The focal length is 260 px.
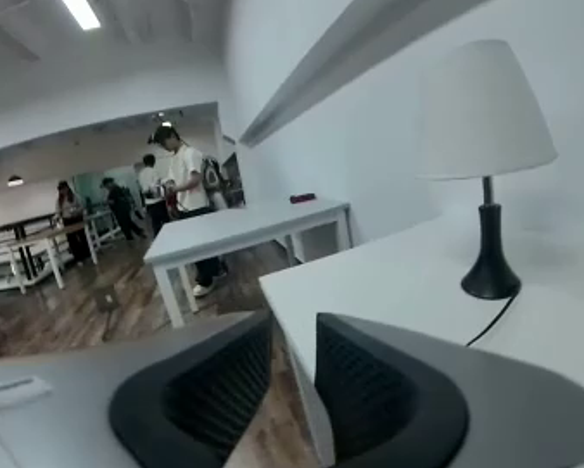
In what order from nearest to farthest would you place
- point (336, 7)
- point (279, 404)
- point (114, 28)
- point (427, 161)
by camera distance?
point (427, 161) < point (336, 7) < point (279, 404) < point (114, 28)

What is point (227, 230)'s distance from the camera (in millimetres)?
1259

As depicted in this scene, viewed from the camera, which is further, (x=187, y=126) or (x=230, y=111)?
(x=187, y=126)

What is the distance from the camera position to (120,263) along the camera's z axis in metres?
3.726

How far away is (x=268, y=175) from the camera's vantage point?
109.12 inches

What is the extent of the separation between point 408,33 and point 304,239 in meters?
1.642

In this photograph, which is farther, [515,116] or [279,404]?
[279,404]

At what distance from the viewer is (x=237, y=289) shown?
2.318 metres

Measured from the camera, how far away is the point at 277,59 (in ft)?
4.139

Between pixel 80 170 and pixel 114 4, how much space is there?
3058 mm

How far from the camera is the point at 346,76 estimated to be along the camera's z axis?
39.24 inches

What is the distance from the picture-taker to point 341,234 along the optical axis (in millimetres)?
1354

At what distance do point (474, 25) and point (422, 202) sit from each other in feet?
1.832

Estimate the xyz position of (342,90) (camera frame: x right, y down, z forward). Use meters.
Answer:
(0.236, -0.651, 1.059)

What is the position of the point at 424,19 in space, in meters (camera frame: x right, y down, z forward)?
(0.388, -0.602, 0.542)

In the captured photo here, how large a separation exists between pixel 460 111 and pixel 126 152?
5087 mm

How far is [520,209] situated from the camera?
49.2 cm

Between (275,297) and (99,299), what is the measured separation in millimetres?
2626

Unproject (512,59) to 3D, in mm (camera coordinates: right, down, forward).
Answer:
(275, -202, 214)

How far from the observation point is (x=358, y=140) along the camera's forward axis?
1.071 m

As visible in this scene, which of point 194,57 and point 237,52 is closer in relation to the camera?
point 237,52

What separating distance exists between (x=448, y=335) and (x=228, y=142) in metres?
3.678

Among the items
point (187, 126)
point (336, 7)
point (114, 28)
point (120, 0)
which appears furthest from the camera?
point (187, 126)
